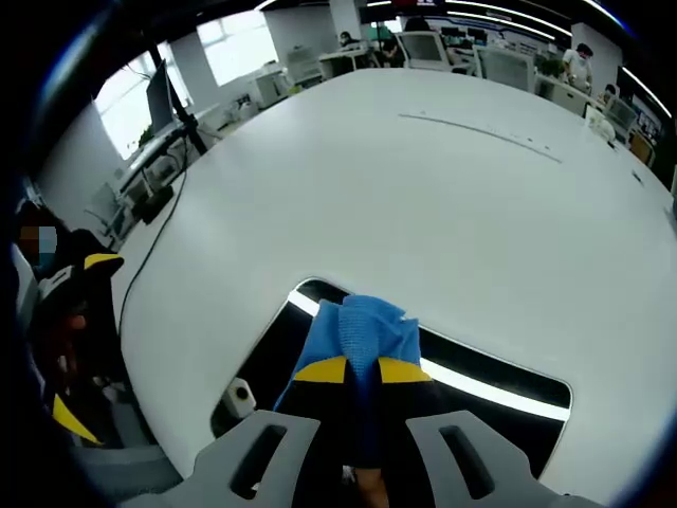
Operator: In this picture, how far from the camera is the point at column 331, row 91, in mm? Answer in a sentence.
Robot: From the viewpoint of this photo, the point at column 331, row 91 is 528 mm away.
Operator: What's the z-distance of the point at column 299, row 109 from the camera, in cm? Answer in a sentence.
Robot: Relative to the camera, the point at column 299, row 109 sits at a depth of 46 cm.
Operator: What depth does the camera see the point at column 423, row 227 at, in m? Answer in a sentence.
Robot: The range from the camera to the point at column 423, row 227 is 0.18 m.
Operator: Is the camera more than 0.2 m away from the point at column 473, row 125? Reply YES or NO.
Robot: YES
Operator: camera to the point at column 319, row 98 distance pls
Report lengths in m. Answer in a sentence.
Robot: The distance between the lens and the point at column 319, row 98 is 0.49 m.
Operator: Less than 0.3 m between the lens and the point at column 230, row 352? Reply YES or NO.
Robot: YES
